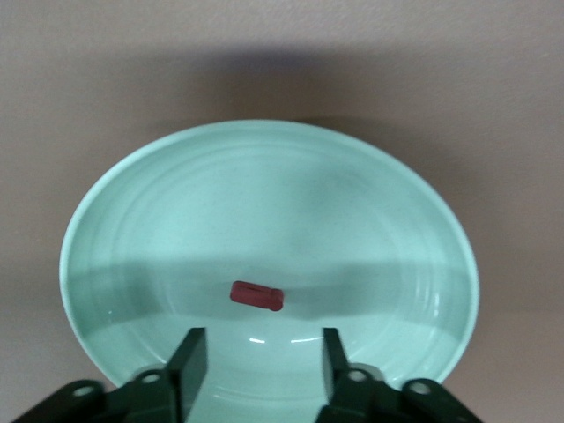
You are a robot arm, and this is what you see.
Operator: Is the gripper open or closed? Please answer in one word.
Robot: Open
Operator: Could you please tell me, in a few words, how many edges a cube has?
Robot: 12 edges
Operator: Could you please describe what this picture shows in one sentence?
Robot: A black two-fingered gripper is positioned over a pale turquoise dish holding a small dark red object, on a plain greyish-brown surface.
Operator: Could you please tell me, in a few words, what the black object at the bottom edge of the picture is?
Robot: A robot gripper
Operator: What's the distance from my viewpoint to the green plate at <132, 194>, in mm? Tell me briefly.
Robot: Approximately 148 millimetres.
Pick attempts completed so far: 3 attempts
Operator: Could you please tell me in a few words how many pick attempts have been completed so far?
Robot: 3 attempts
